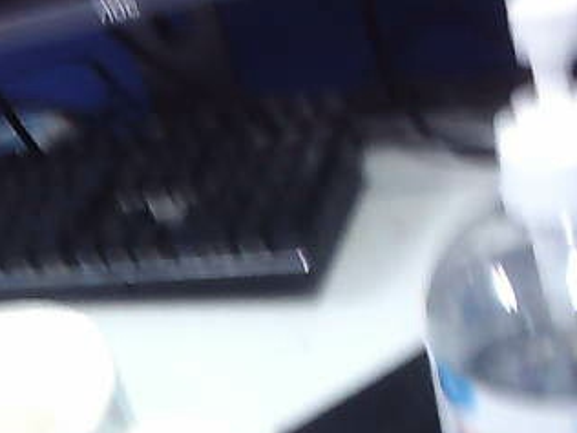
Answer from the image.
The depth at the surface at (515, 316) is 240 mm.
Measured in 3D, the distance from the surface at (205, 377) to the surface at (136, 136) is 212 mm.
The camera sees the surface at (574, 386) at a depth of 233 mm.
Given the surface at (450, 97) and the surface at (205, 377), the farther one from the lens is the surface at (450, 97).
The Euclidean distance from the surface at (408, 112) to the surface at (574, 386) measures 318 mm.
